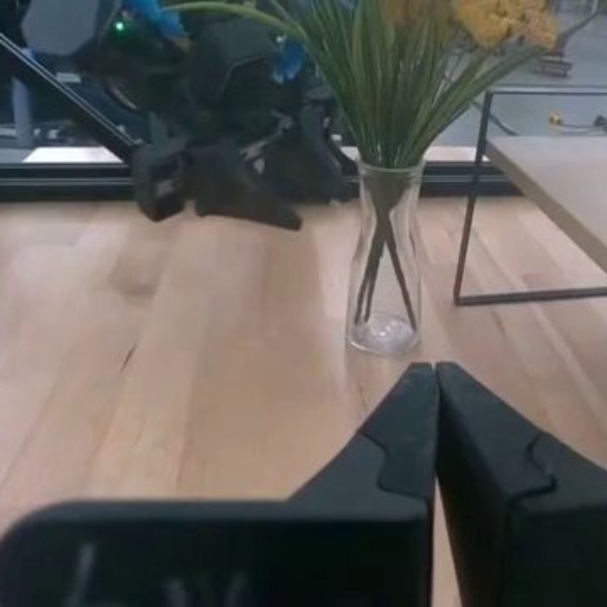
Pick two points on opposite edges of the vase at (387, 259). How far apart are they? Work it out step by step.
Actual size ≈ 4.4 cm
Opposite edges: (355, 259), (417, 259)
Apparent size = 417 − 355 = 62 px
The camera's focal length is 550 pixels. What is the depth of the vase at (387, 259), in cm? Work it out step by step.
Depth = focal length × actual size ÷ apparent size = 550 × 4.4 ÷ 62 = 39.0 cm
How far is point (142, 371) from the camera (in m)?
0.381
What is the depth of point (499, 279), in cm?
51.4
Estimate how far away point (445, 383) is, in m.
0.094
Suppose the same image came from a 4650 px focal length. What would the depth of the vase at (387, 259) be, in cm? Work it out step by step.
Depth = focal length × actual size ÷ apparent size = 4650 × 4.4 ÷ 62 = 330.0 cm
